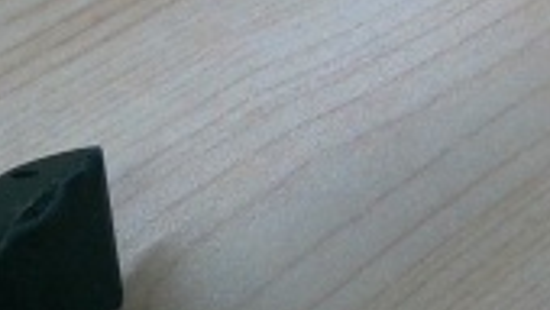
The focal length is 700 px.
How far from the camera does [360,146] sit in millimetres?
110

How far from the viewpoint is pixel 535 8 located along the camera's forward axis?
0.12 meters

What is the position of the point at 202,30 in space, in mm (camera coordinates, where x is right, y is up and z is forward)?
(-12, 21, 124)

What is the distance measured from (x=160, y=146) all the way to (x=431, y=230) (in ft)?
0.15

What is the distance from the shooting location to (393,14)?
0.12 meters

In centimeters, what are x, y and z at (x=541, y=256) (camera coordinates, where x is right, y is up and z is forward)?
(4.0, -1.5, 10.0)

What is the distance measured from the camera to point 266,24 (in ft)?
0.41

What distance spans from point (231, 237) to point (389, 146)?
2.8 cm

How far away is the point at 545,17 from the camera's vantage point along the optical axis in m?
0.12

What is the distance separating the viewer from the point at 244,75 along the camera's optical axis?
0.392 feet

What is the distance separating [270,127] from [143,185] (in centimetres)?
2.2

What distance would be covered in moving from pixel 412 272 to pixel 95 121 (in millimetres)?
56

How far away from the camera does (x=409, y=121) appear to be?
11.1cm

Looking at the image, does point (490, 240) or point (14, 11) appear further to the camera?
point (14, 11)

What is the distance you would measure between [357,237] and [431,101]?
0.03 m

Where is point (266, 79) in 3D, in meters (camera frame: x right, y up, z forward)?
(-0.001, 0.012, 0.118)

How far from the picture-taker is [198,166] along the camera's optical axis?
0.368 ft

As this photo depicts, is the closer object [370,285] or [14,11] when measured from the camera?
[370,285]

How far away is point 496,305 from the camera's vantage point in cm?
9.8

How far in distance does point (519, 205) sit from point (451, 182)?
11 mm
